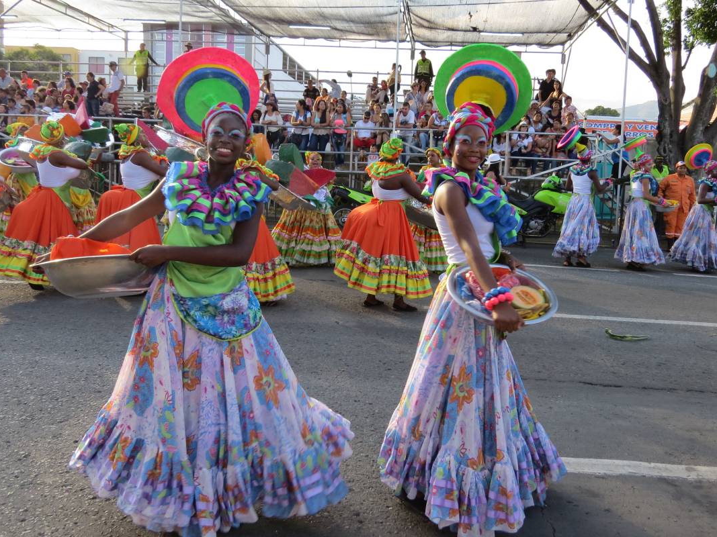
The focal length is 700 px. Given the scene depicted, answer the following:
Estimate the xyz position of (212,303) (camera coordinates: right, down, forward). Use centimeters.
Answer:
(-61, 15, 292)

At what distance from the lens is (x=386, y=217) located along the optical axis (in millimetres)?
7809

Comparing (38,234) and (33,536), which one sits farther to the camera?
(38,234)

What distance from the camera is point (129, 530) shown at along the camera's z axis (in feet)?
10.0

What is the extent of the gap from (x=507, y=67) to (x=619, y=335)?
386 cm

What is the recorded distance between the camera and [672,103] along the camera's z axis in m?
15.6

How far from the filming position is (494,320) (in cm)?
273

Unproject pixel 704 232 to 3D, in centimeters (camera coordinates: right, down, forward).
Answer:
(561, -58, 1120)

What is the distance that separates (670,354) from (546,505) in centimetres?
334

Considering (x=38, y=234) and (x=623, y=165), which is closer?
(x=38, y=234)

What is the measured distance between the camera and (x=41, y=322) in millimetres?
6503

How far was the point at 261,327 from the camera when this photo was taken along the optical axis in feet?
9.99

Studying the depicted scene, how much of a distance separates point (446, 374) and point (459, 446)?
31cm

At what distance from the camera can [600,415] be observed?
181 inches

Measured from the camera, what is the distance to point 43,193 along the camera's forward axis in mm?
8099

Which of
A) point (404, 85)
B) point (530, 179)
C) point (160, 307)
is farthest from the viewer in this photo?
point (404, 85)

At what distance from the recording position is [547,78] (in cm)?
1705

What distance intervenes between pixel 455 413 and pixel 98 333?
4.18 metres

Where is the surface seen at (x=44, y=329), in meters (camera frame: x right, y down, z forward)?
(-2.81, 0.54, 6.27)

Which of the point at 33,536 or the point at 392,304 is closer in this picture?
the point at 33,536

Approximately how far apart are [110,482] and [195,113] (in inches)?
78.8

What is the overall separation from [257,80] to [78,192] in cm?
540

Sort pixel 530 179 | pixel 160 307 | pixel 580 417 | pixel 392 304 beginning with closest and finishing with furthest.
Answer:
pixel 160 307 < pixel 580 417 < pixel 392 304 < pixel 530 179
